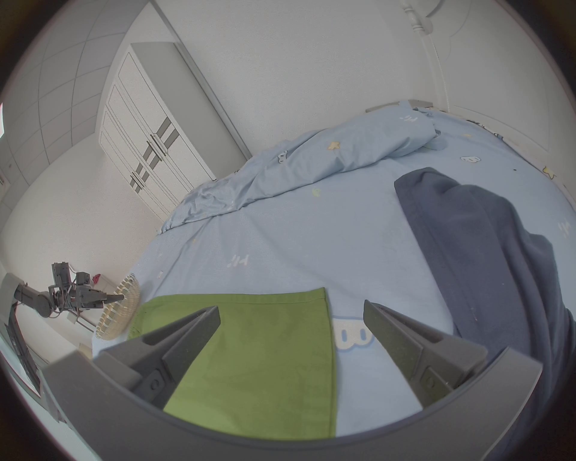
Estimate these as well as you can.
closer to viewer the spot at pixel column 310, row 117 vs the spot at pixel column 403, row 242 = The spot at pixel column 403, row 242.
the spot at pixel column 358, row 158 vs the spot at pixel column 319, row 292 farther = The spot at pixel column 358, row 158.
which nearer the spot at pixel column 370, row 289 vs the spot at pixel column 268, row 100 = The spot at pixel column 370, row 289.
